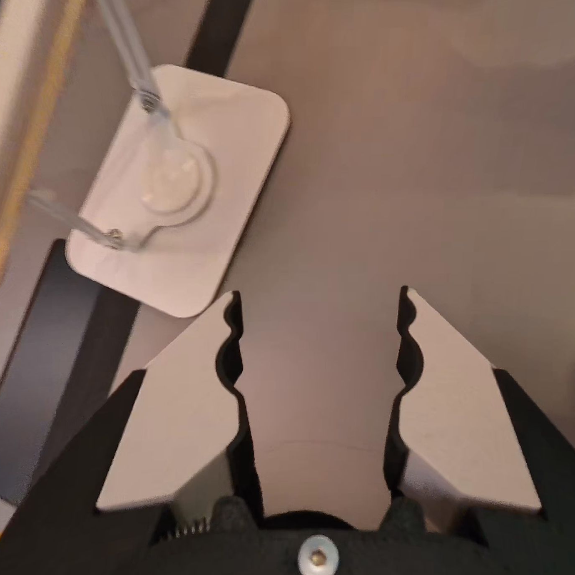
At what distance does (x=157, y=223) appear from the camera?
0.337 meters

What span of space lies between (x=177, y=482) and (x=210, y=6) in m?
0.454

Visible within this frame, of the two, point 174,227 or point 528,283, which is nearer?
point 528,283

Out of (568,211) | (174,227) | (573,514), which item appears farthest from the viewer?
(174,227)

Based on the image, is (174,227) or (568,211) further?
(174,227)

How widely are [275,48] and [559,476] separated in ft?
1.316

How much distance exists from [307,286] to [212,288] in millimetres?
86

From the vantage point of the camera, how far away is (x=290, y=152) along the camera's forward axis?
0.326 metres

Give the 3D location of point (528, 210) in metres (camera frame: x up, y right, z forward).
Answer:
(0.060, 0.194, 0.257)

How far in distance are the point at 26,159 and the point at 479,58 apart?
338 mm

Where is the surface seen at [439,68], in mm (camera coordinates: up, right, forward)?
(188, 136, 303)

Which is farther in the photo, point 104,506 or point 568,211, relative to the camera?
point 568,211

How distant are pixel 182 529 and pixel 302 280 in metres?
0.242

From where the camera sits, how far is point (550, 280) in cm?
24.0

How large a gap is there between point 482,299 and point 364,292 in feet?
0.305

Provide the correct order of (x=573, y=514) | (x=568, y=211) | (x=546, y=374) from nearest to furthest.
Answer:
(x=573, y=514)
(x=546, y=374)
(x=568, y=211)

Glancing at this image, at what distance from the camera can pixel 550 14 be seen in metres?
0.287

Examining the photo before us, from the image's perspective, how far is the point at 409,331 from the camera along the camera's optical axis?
0.100m

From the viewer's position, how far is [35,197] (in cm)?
21.6

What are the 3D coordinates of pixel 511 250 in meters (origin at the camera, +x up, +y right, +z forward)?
(0.028, 0.179, 0.253)

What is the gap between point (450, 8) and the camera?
31.3 cm

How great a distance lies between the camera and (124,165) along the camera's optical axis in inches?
14.37

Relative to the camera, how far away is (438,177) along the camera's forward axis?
0.283 meters
